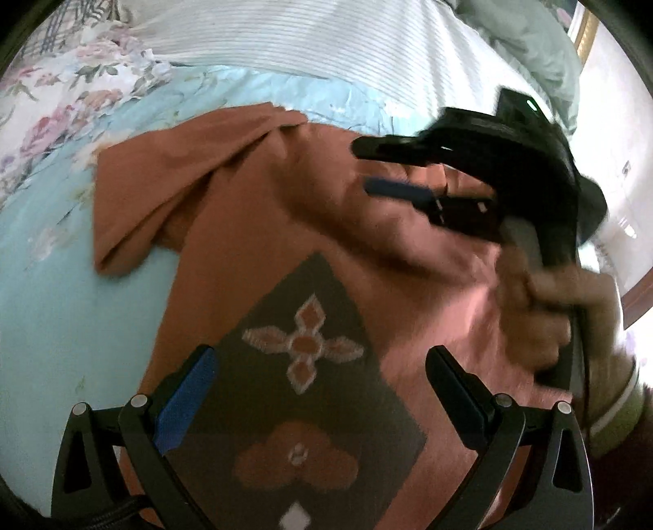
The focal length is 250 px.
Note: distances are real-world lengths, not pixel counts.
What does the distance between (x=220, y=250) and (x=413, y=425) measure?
0.161 meters

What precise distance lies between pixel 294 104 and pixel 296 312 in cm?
31.8

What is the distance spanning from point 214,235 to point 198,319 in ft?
0.177

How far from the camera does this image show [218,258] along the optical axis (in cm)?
14.4

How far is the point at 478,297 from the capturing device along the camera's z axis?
0.637 ft

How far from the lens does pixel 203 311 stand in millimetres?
131

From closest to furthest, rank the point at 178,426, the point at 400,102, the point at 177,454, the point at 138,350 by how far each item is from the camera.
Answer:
1. the point at 178,426
2. the point at 177,454
3. the point at 138,350
4. the point at 400,102

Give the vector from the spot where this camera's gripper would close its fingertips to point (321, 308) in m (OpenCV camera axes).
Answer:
(0.000, -0.014, 0.017)

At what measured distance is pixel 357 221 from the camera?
0.598ft

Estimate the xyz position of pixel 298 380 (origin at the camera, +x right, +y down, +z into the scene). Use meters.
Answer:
(-0.013, 0.058, 0.126)

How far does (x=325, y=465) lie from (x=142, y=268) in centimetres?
17.6

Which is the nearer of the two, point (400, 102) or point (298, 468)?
point (298, 468)

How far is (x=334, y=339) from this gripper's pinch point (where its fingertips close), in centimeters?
1.3

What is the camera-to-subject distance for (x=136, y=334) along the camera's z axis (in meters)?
0.125

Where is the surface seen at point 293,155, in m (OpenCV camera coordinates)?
(-0.028, -0.111, 0.217)

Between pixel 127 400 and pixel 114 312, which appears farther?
pixel 114 312

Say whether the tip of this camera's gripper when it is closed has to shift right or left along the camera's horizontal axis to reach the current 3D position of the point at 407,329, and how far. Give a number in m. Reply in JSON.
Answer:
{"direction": "right", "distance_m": 0.055}

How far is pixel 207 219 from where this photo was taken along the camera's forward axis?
15.3 cm

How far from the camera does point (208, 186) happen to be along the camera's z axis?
0.563 feet

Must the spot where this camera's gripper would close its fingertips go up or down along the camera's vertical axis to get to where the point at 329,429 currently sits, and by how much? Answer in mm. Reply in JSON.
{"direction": "down", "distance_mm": 49}

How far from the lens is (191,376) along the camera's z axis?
8.0cm

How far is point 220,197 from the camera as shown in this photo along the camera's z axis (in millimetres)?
163

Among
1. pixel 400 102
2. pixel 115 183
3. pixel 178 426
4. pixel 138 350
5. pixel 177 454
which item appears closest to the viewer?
pixel 178 426

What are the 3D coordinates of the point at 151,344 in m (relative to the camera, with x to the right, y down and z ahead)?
(-0.107, 0.044, 0.125)

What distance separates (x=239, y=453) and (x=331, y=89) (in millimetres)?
489

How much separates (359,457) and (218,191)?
195mm

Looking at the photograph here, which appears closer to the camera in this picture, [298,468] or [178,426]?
[178,426]
